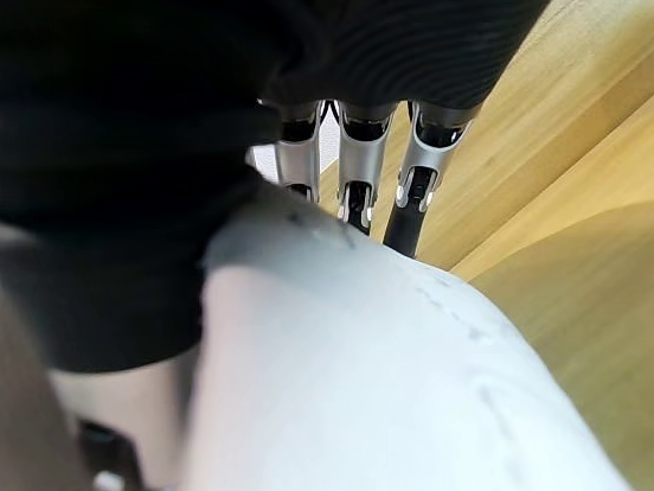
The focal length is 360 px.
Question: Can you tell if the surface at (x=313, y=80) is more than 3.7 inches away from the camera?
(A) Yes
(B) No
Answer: (B) No

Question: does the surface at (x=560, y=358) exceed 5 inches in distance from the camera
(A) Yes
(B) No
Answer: (B) No

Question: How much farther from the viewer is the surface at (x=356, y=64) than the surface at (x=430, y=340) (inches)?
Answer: 0.9 inches

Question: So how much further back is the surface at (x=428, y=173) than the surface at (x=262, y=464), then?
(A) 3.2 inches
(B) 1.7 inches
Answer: (A) 3.2 inches

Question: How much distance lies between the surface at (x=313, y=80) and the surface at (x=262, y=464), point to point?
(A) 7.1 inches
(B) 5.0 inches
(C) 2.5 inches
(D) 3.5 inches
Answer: (C) 2.5 inches

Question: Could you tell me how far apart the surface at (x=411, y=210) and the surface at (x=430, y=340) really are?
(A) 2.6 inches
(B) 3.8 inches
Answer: (B) 3.8 inches

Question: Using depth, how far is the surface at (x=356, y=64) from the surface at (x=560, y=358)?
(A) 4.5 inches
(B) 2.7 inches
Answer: (B) 2.7 inches

